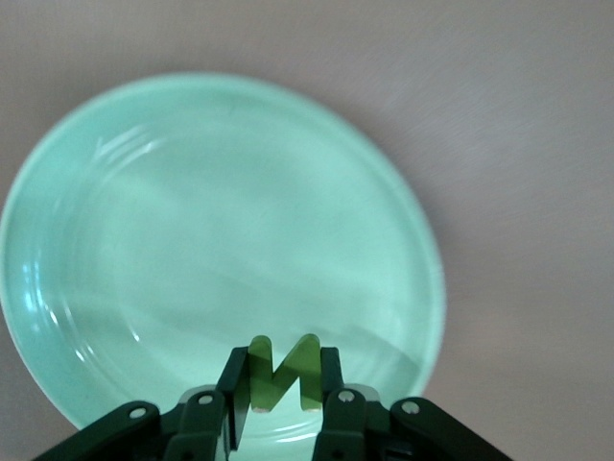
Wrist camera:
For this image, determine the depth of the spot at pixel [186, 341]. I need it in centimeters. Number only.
19.3
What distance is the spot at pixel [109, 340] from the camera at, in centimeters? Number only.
19.4
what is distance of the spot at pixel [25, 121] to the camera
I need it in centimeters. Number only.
17.4
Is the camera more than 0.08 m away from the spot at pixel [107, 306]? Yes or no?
yes
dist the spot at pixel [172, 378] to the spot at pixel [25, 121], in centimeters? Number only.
14.6
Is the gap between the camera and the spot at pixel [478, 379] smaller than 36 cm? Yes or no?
yes
